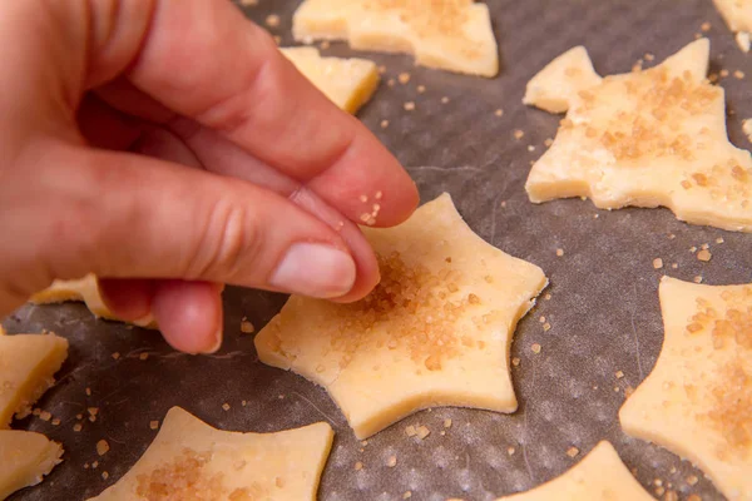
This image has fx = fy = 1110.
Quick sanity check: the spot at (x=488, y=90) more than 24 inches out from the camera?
No
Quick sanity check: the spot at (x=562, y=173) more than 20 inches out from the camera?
No
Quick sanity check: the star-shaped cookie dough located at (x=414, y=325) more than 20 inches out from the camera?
No
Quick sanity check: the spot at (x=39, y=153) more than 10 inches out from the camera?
No
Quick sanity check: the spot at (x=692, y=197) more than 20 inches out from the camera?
No
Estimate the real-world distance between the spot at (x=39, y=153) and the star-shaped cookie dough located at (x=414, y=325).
It comes to 8.9 centimeters.
